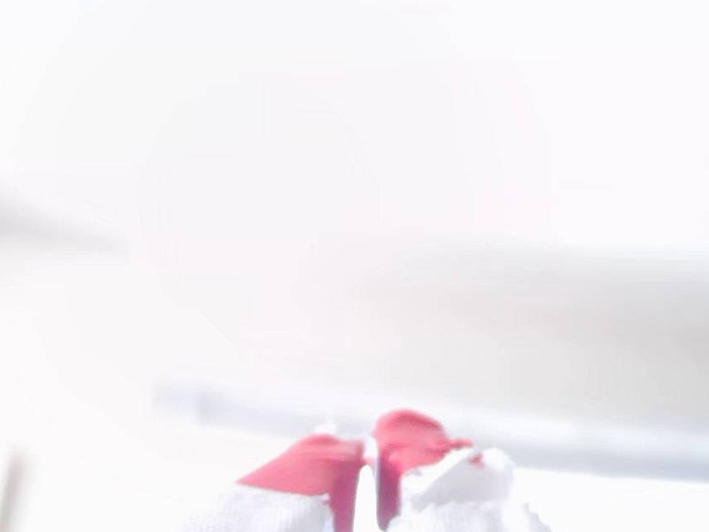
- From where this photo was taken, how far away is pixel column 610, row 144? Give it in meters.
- 1.185 m
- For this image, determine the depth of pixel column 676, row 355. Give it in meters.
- 1.491 m
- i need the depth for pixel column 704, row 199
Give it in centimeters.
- 124.2 cm
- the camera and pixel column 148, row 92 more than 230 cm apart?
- no
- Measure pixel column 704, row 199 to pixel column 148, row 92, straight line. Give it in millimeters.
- 702 mm
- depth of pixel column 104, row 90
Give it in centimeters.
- 116.9 cm
